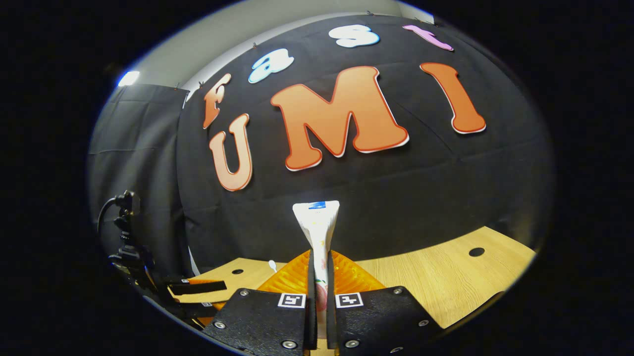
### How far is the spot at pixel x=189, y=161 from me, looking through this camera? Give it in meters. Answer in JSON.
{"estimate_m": 0.648}

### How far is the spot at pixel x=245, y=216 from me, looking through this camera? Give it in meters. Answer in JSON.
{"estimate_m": 0.574}

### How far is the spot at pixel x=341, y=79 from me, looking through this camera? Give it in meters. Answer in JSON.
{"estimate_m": 0.369}

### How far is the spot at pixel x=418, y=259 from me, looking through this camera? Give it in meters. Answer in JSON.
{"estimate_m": 0.333}

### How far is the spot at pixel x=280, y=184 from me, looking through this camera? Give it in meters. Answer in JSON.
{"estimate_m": 0.494}

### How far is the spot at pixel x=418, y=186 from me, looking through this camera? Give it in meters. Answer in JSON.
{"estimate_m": 0.352}

